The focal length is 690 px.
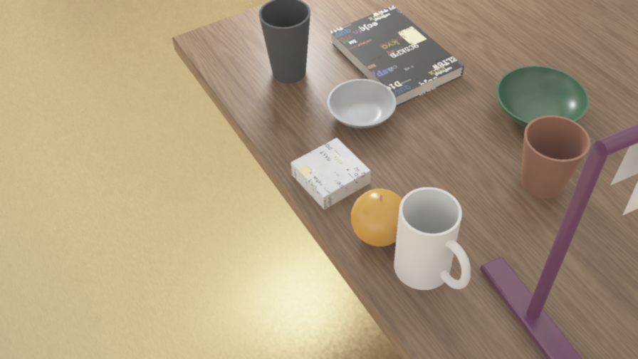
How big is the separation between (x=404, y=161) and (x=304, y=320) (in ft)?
2.16

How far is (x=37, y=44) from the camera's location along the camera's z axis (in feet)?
7.03

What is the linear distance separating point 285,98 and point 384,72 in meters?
0.15

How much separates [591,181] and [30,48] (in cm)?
195.0

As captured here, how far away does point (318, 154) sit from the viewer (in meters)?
0.92

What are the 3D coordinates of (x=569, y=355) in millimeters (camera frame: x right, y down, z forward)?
(267, 187, 739)

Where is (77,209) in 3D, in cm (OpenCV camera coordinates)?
(-59.5, 7.5, 171.0)

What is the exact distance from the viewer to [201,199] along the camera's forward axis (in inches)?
67.79

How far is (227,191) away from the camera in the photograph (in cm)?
173.5

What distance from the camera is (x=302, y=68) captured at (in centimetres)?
104.1

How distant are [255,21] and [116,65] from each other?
104.0 centimetres

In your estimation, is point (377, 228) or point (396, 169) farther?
point (396, 169)

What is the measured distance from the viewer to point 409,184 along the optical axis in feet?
3.00

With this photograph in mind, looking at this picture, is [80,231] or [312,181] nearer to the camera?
[312,181]

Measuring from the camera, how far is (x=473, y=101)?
1016 mm

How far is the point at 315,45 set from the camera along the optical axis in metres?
1.11

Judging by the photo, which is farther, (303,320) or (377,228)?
(303,320)
